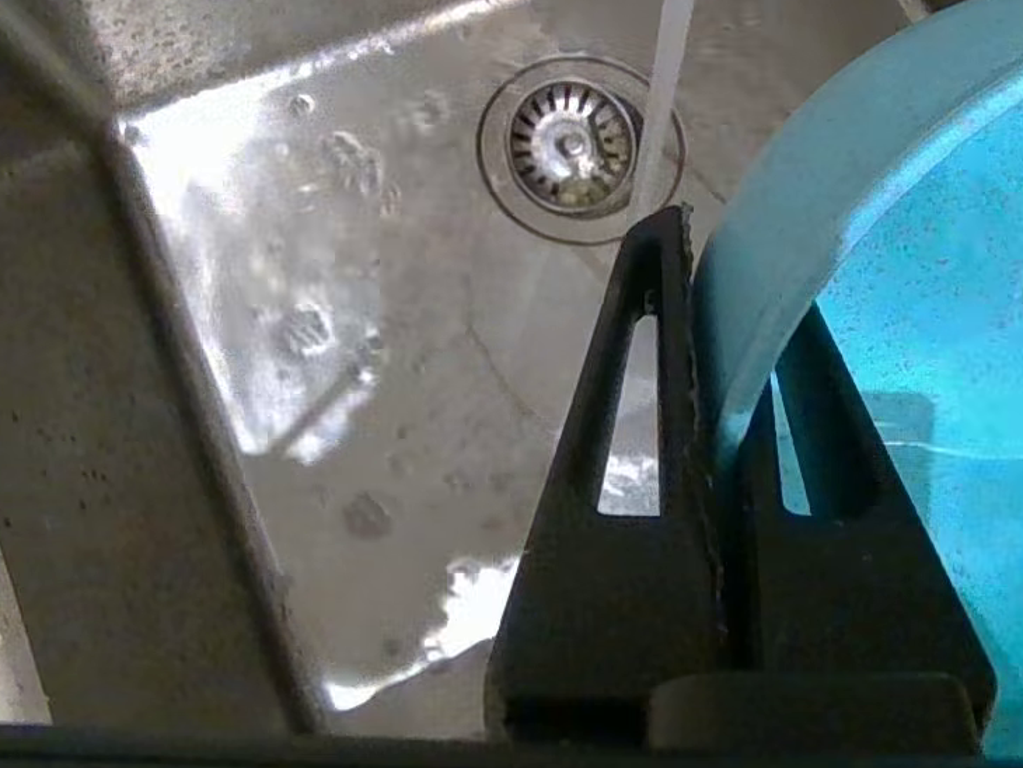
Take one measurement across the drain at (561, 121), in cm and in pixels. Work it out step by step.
True size ≈ 10.7 cm
Edges: (557, 240), (564, 57)
Size in pixels = √((564 − 557)² + (240 − 57)²) = 183 px
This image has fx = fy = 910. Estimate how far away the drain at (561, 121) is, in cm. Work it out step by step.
Distance from the camera = focal length × true size / size in pixels = 910 × 10.7 / 183 = 53.2 cm
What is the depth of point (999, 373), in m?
0.159
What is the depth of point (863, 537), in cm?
8.3
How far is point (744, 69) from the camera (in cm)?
51.7
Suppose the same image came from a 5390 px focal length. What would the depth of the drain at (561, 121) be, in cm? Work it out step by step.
Distance from the camera = focal length × true size / size in pixels = 5390 × 10.7 / 183 = 315.2 cm
